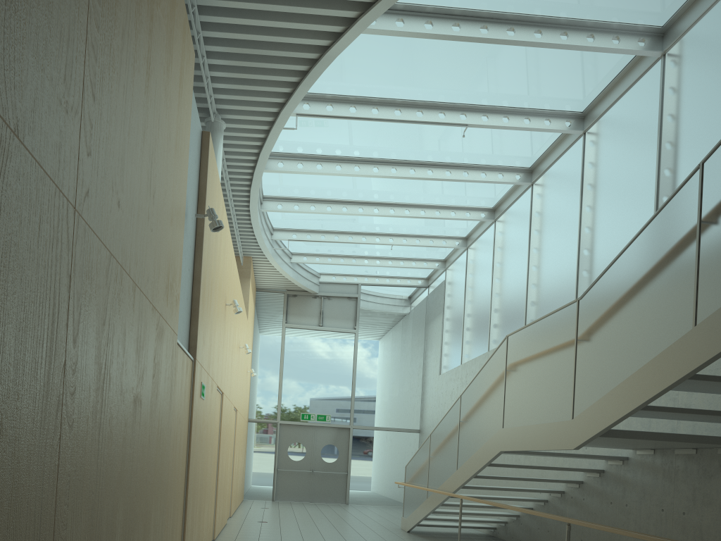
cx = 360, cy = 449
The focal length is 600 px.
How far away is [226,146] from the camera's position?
8.07 m

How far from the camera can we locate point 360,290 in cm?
1641

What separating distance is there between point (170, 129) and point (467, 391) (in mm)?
4955

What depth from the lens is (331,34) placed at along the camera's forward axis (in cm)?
588

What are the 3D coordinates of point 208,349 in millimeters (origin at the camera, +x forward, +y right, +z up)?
(6191, -1578, 1041)

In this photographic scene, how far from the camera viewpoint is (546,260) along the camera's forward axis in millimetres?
9281

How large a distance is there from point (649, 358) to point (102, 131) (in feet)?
11.1

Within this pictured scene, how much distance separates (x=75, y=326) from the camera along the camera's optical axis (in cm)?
218

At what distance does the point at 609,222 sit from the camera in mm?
7514

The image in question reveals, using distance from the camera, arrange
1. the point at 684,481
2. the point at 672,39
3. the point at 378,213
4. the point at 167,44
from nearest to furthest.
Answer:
the point at 167,44, the point at 684,481, the point at 672,39, the point at 378,213

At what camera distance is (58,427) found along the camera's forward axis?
6.80ft

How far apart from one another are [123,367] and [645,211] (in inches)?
247

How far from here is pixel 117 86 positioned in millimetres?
2515

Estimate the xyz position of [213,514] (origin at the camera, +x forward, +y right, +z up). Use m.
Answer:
(8.18, -2.01, -0.89)

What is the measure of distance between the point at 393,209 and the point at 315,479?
24.6ft

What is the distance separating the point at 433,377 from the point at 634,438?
10876 mm

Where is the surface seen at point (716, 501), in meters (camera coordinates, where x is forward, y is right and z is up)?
(5.38, 3.20, -0.46)

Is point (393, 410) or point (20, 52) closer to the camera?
point (20, 52)

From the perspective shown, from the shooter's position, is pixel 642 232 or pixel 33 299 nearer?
pixel 33 299

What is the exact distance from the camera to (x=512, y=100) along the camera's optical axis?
25.8 ft

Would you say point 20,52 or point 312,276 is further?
point 312,276

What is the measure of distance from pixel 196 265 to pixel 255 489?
11026 mm

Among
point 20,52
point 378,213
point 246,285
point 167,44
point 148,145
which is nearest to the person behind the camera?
point 20,52
